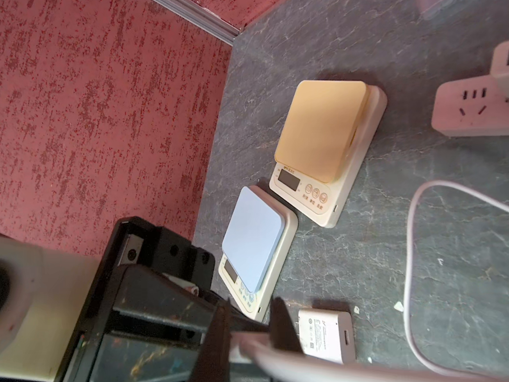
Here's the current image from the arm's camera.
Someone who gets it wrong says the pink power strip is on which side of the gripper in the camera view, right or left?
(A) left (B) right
(A) left

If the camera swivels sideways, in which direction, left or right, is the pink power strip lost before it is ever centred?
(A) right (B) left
(B) left

